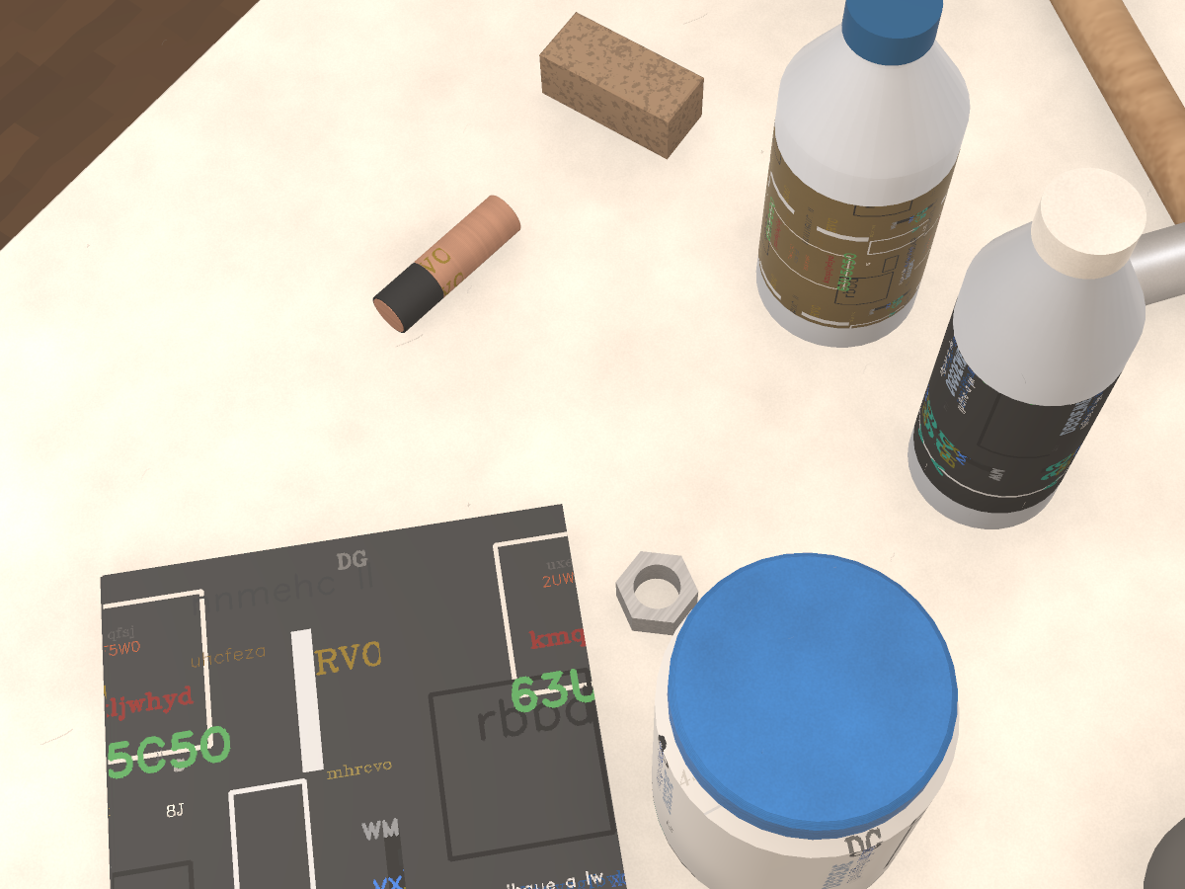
How far off is the bottle at (859, 173) from the jar at (801, 725)? Measure in millimetres. Tell me briefly.
Answer: approx 188 mm
Which object has the greater depth, the jar at (801, 725) or the nut at (656, 570)? Tell me briefly.
Answer: Probably the nut.
I want to know how far the battery at (446, 264) is from point (445, 681). Measure in millimetres. Tell me briefly.
Answer: Looks like 168 mm.
Identify whichever of the battery at (446, 264) and the bottle at (859, 173) lies farther from the camera. Answer in a sentence.
Answer: That would be the battery.
Point (400, 559) is how far from the camera? Measure in millimetres. Tell me briefly.
Answer: 598 mm or so.
Find which of point (720, 121) and point (445, 681) lies farther from the camera. Answer in a sentence.
Answer: It would be point (720, 121).
